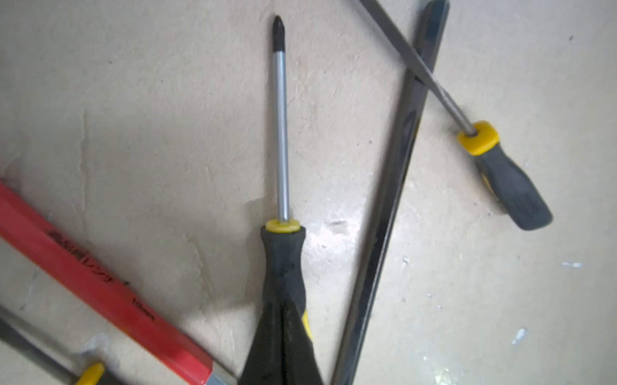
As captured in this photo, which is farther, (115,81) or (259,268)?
(259,268)

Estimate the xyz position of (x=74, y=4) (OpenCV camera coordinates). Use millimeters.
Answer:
(-80, -60, 72)

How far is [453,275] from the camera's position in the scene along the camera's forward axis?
0.479 feet

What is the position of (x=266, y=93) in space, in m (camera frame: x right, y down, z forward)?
(-0.018, -0.037, 0.097)

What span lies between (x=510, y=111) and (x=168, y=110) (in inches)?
6.20

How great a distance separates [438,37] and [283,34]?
0.208 feet

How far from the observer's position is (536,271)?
0.532 feet

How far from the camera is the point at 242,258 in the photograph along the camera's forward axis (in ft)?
0.361

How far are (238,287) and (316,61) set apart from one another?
0.098m

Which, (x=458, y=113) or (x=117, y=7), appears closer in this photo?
(x=117, y=7)

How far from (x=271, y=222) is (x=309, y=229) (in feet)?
0.065

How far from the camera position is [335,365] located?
13.8 cm

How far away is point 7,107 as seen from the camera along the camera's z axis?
7.3 cm

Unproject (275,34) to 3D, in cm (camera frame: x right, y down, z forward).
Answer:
(-1.3, -5.7, 9.2)

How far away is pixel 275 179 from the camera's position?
106 millimetres

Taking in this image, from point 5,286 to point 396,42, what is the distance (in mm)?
175

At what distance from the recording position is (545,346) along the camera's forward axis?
0.587 ft

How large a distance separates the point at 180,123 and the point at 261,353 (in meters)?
0.079

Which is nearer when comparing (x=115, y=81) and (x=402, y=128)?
(x=115, y=81)

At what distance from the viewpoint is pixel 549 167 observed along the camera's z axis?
14.7 centimetres

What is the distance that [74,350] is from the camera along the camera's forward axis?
9.8 cm
